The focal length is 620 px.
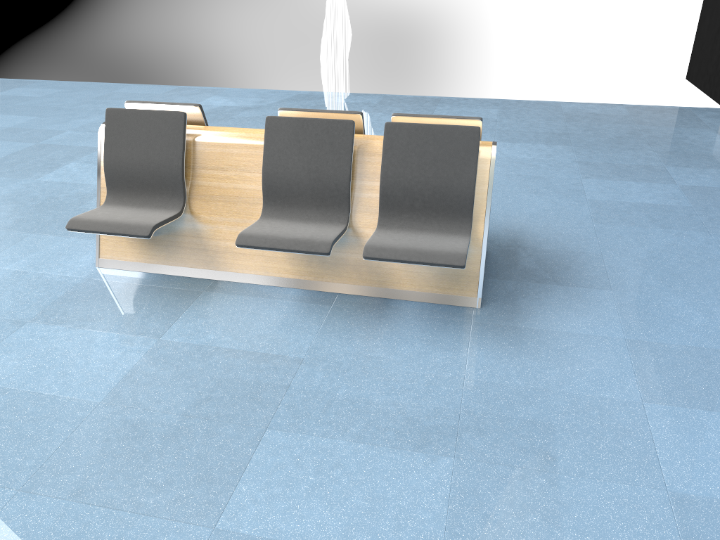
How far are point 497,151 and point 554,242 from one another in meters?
2.07

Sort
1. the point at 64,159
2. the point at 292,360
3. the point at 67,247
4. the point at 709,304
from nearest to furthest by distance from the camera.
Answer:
1. the point at 292,360
2. the point at 709,304
3. the point at 67,247
4. the point at 64,159

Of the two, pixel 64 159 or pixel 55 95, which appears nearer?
pixel 64 159

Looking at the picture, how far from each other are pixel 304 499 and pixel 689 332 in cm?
209

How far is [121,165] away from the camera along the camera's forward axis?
140 inches

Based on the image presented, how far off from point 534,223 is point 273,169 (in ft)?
6.34

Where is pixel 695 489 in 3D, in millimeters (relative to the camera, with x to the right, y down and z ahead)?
(1174, 766, 2180)

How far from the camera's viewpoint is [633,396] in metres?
2.64

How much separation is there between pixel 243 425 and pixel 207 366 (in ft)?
1.51

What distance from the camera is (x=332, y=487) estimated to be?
2194mm

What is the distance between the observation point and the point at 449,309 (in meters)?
3.28

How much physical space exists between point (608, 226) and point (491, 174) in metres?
1.48

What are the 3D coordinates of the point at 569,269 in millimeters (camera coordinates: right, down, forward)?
(1237, -2, 3687)

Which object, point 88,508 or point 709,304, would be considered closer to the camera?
point 88,508

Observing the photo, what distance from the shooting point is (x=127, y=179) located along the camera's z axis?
141 inches

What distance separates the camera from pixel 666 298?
3376 mm

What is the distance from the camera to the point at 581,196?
4782 millimetres

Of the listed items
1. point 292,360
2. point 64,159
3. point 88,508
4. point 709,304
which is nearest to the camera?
point 88,508

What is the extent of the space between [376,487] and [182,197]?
2.08 meters

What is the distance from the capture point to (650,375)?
276cm

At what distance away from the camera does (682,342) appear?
2994 mm

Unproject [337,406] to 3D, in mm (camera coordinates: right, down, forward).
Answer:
(-92, 567, 2583)

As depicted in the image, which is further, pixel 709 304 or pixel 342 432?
pixel 709 304
